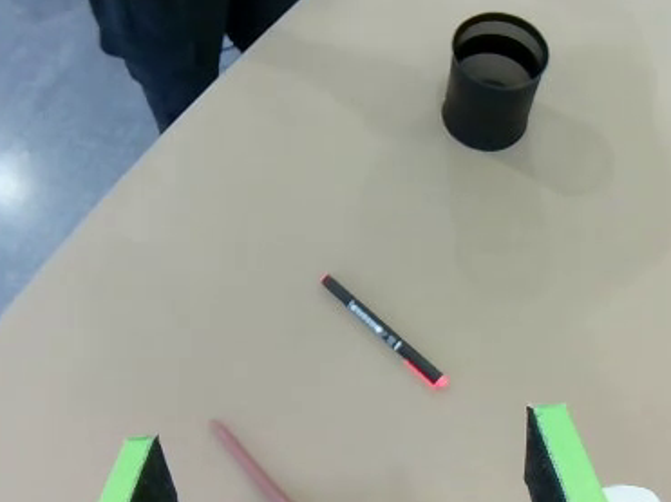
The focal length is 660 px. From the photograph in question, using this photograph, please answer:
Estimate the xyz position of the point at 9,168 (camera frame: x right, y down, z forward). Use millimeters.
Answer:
(-947, -240, 1747)

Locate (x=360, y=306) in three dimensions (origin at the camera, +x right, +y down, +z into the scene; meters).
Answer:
(0.021, 0.045, 0.539)

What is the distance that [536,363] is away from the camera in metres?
0.518

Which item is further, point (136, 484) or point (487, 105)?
point (487, 105)

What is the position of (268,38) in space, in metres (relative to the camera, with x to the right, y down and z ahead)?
(-0.070, -0.222, 0.662)

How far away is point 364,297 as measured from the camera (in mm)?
550

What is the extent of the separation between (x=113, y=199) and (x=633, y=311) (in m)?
0.486

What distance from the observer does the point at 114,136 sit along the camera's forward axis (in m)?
1.760

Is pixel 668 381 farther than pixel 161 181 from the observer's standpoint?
No

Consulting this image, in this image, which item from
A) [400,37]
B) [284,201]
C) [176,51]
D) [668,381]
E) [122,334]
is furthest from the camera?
[176,51]

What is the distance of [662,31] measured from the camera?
2.099ft

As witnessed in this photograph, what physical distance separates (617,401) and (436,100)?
0.325 metres

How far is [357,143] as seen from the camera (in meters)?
0.607

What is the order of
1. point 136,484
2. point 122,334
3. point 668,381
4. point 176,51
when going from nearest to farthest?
1. point 136,484
2. point 668,381
3. point 122,334
4. point 176,51

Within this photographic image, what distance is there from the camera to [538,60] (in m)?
0.527

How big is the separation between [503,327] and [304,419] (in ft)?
0.590

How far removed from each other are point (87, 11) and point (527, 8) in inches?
68.32

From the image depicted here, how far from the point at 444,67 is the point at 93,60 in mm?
1560

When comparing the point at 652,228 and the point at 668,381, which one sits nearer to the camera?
the point at 668,381

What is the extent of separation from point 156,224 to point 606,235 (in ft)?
1.340

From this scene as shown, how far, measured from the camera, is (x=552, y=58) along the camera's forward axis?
631mm

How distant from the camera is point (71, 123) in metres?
1.790

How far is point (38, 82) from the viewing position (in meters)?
1.863
